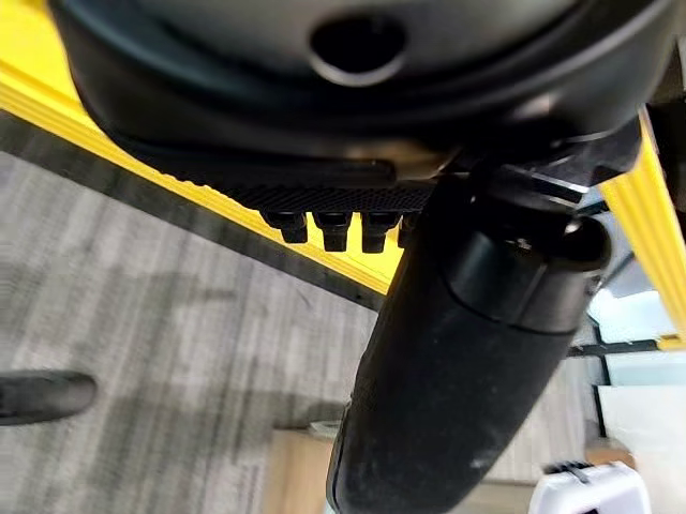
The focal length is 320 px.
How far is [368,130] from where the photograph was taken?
5.1cm

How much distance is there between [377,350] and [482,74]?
2.02 inches

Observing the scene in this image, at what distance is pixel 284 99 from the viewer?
1.85 inches

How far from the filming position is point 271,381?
2.020ft

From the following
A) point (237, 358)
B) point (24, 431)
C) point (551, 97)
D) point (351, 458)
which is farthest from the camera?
point (237, 358)

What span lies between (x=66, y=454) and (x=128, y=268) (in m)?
0.26

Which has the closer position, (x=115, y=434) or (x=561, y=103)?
(x=561, y=103)

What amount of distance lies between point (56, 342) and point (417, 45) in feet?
1.95

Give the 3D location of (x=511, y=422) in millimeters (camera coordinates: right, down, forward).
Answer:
(29, 29, 62)

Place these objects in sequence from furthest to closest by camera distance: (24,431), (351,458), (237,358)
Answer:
(237,358)
(24,431)
(351,458)

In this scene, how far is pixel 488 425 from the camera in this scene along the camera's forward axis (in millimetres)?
63

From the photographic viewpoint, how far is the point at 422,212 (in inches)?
2.49

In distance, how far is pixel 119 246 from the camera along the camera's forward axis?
510 millimetres

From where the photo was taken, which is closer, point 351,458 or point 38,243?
point 351,458

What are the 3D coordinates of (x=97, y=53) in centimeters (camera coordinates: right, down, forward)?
(-3.4, -2.9, 4.2)

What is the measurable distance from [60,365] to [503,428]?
1.917 ft

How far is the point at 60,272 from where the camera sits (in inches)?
18.13

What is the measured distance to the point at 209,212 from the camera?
605mm

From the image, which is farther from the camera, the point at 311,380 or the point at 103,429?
the point at 311,380

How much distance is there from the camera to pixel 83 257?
0.48m

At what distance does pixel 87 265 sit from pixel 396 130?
591 mm

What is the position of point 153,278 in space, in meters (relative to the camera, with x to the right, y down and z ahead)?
(-0.331, 0.011, 0.531)
